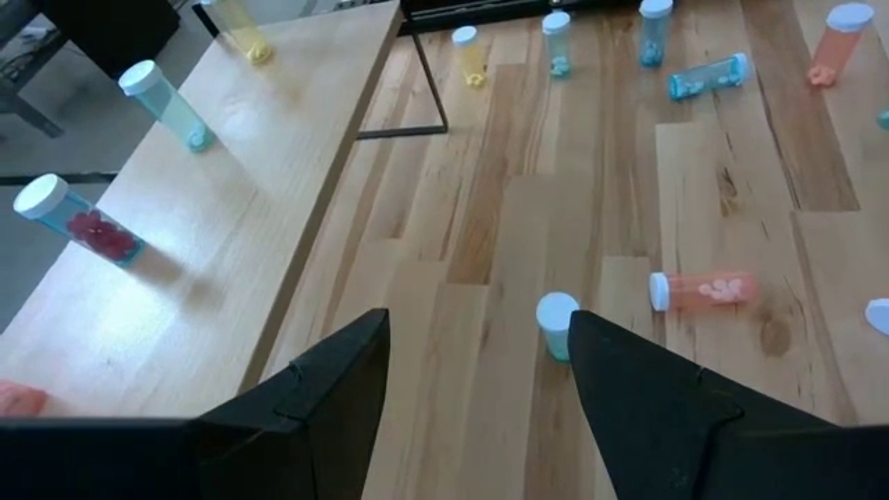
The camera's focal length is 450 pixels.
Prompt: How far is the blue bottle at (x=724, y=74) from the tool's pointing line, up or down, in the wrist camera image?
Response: Up: 7.1cm

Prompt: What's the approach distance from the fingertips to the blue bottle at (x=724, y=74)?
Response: Roughly 34.3cm

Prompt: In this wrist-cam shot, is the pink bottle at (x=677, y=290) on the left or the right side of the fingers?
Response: Right

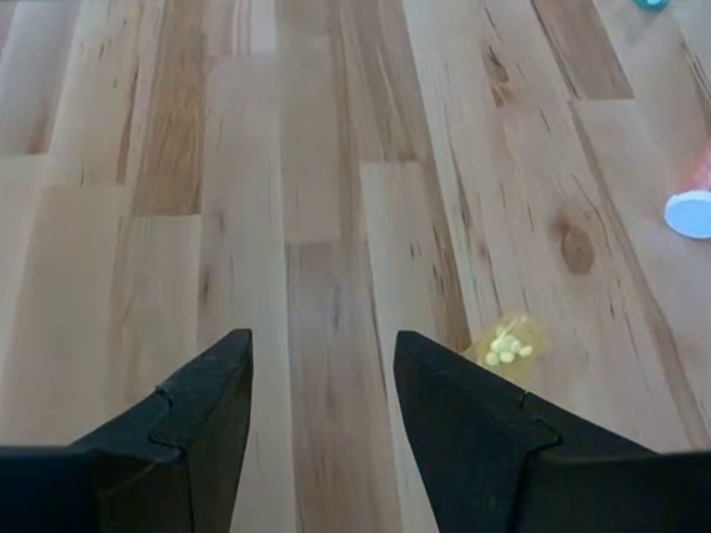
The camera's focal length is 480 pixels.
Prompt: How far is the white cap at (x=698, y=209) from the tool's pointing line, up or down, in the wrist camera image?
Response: Up: 0.2cm

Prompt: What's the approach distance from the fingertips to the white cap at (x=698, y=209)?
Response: Roughly 14.1cm

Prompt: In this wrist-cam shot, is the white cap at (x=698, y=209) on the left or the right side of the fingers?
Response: Right

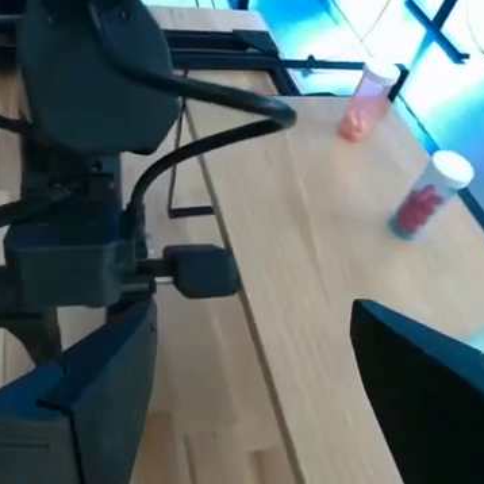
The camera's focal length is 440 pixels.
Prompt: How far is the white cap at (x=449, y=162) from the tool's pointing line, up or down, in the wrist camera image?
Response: Up: 0.7cm

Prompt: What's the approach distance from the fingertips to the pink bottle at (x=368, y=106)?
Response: Roughly 26.7cm

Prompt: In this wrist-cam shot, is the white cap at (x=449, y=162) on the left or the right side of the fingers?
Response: Right

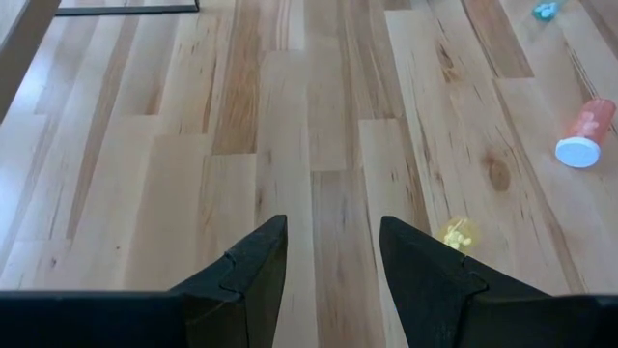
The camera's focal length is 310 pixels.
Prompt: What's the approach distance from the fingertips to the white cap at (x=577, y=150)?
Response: Roughly 14.0cm

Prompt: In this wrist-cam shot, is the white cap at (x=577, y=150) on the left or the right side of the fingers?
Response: Right

